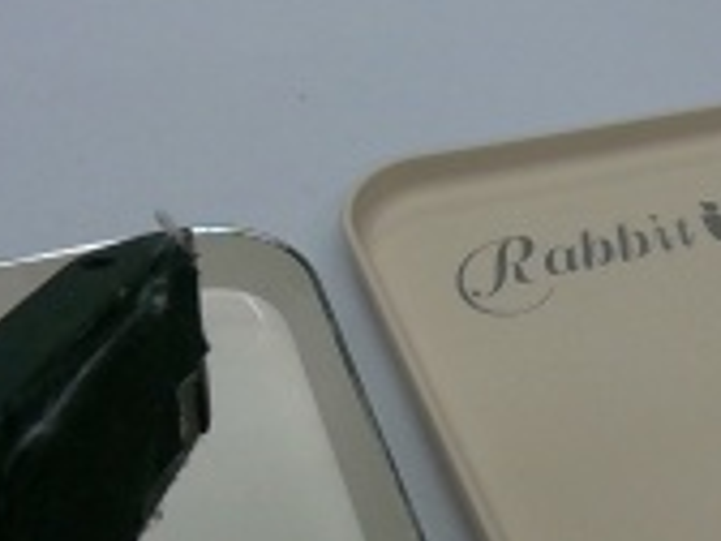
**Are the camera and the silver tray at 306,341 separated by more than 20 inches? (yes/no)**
no

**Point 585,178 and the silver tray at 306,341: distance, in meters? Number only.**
0.120

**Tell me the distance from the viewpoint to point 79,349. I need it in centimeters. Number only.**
8.0

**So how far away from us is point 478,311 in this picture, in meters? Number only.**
0.273

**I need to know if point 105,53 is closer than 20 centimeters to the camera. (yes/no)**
no

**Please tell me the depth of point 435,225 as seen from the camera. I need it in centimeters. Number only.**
30.0

